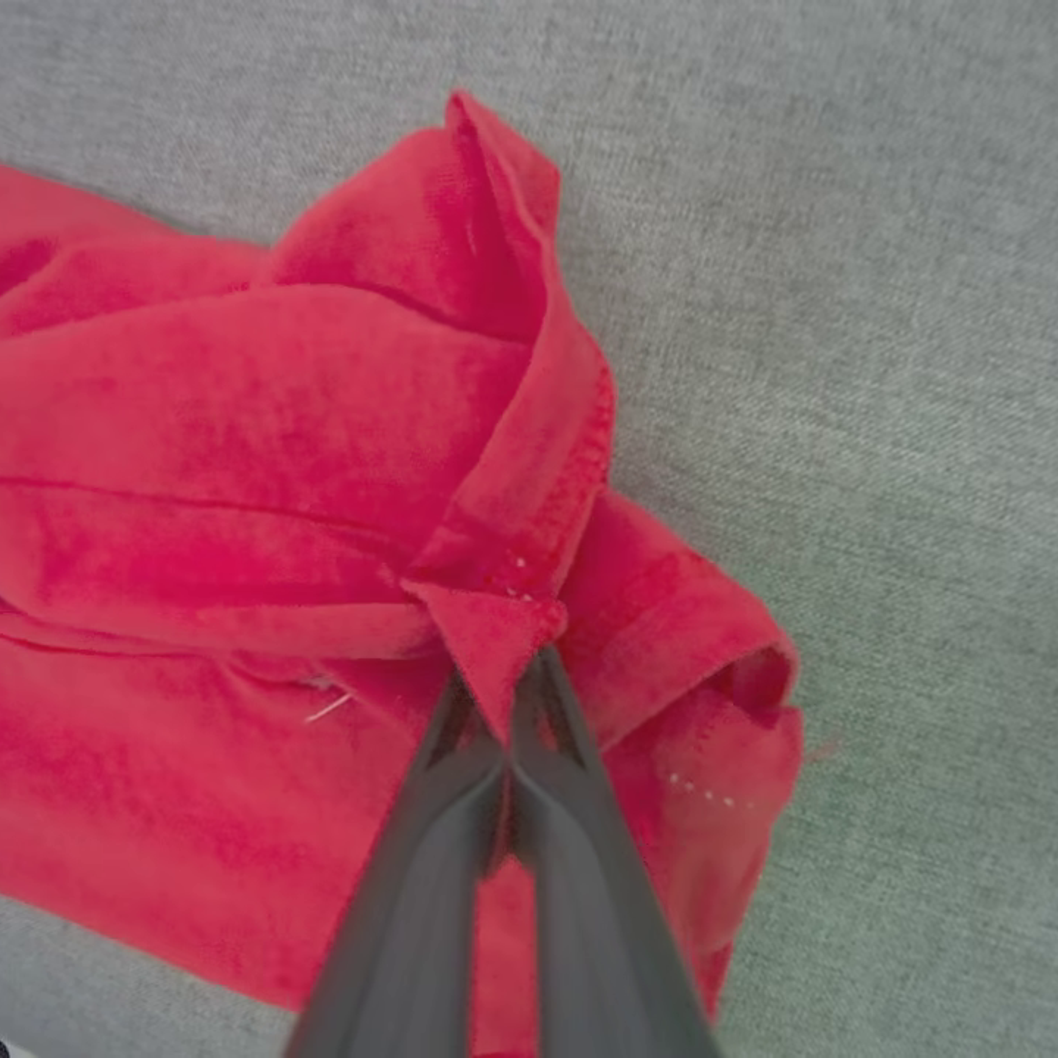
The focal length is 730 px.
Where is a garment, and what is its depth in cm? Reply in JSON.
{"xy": [69, 490], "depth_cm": 12.8}
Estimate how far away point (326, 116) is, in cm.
13.1
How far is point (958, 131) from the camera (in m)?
0.115
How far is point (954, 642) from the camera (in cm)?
11.6
